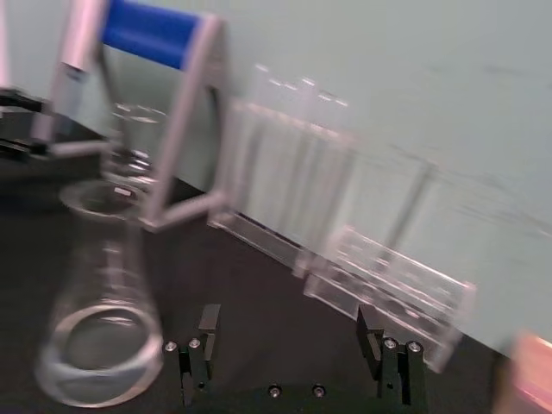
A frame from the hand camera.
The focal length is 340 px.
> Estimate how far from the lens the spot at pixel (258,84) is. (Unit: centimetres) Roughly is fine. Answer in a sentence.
Along the camera's viewing axis, the spot at pixel (258,84) is 42 centimetres out.
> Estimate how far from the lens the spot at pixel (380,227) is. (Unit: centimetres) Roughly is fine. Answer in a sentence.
Along the camera's viewing axis, the spot at pixel (380,227) is 43 centimetres out.
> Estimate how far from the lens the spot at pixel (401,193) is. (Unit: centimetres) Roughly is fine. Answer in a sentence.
Along the camera's viewing axis, the spot at pixel (401,193) is 41 centimetres out.
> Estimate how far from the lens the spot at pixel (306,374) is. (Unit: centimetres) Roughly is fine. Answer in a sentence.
Along the camera's viewing axis, the spot at pixel (306,374) is 30 centimetres out.
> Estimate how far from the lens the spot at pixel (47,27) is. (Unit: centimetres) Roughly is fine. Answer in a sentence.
Along the camera's viewing axis, the spot at pixel (47,27) is 75 centimetres out.
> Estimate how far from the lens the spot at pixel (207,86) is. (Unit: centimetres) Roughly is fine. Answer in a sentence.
Along the camera's viewing axis, the spot at pixel (207,86) is 43 centimetres out.
